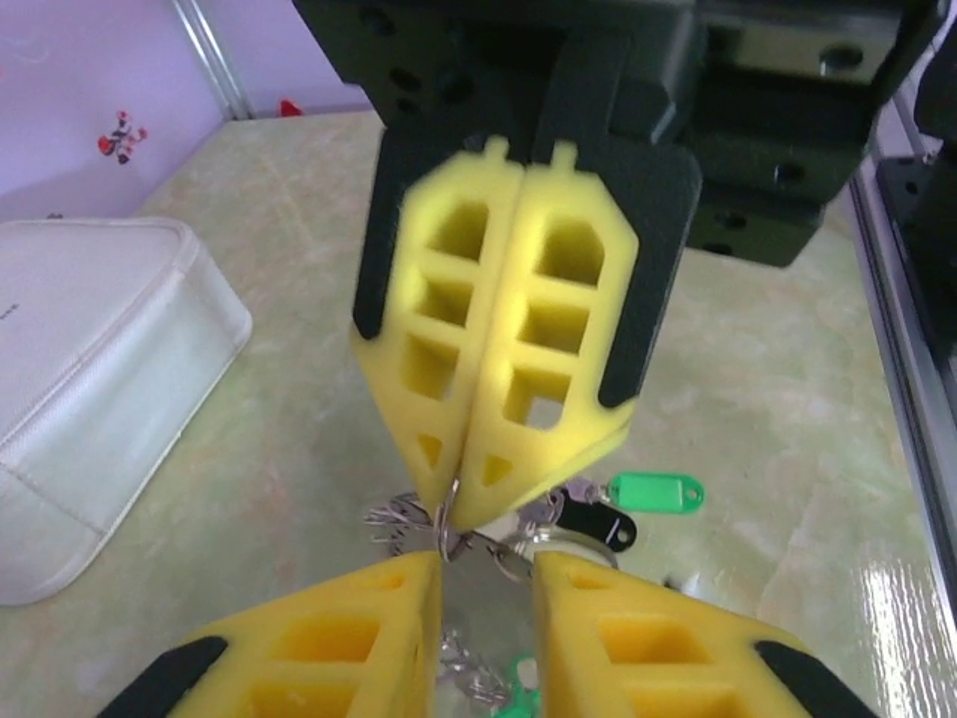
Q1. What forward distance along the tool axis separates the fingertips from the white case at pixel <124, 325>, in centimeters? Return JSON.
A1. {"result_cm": 25.2}

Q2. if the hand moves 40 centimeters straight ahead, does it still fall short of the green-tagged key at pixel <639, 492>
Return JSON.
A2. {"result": false}

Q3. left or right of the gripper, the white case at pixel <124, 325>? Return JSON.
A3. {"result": "left"}

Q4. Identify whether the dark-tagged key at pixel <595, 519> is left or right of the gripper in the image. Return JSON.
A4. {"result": "right"}

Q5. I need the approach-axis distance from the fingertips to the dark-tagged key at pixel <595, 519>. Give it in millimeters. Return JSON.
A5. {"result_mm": 158}

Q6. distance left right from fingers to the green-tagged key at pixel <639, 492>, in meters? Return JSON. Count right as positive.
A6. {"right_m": 0.081}

